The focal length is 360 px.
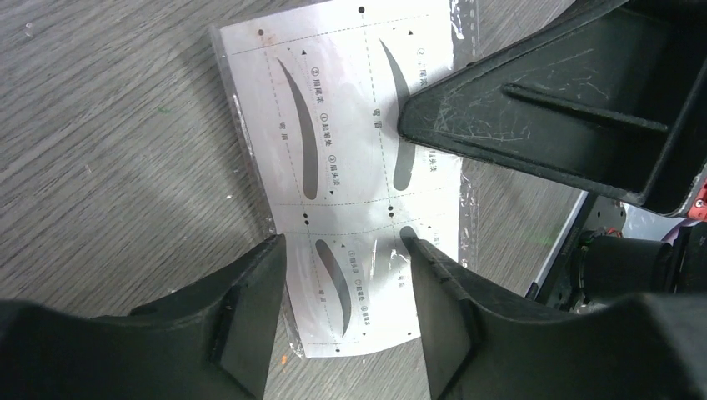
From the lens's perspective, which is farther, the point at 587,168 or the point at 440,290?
the point at 587,168

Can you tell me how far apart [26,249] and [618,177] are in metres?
0.198

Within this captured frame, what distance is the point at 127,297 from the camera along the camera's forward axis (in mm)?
137

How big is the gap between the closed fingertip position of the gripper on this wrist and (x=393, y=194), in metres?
0.031

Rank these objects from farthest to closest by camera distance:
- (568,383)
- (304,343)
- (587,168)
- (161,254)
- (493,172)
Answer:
(493,172), (304,343), (161,254), (587,168), (568,383)

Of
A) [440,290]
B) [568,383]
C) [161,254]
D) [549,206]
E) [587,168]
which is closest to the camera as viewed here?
[568,383]

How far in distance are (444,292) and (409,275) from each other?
58 millimetres

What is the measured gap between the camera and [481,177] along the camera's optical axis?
259 millimetres

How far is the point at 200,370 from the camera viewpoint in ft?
0.216

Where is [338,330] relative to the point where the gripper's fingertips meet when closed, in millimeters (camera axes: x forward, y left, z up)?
(12, 4, -39)

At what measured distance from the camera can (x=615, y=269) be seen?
29.5cm

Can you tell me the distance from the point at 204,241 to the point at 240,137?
4.7 cm

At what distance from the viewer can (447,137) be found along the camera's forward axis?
0.119m

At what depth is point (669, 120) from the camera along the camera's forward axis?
0.106 meters

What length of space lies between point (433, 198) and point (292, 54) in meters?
0.072

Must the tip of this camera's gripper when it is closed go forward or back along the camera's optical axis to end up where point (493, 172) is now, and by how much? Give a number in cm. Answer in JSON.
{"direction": "forward", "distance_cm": 11.7}

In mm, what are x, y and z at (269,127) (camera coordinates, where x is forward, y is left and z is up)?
(130, 30, 27)

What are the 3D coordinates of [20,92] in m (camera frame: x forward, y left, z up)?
(0.117, 0.109, 0.036)

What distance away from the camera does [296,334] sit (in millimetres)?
168

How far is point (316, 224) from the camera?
0.142 meters

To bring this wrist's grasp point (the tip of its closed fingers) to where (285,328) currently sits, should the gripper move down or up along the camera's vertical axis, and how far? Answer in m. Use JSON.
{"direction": "down", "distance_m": 0.044}

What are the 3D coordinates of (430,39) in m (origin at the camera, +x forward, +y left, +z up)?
(0.117, -0.025, 0.053)

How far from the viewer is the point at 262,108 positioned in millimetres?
127

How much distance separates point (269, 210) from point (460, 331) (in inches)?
3.50

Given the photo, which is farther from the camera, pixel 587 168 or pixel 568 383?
pixel 587 168

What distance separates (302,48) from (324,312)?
0.351ft

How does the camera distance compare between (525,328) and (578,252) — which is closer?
(525,328)
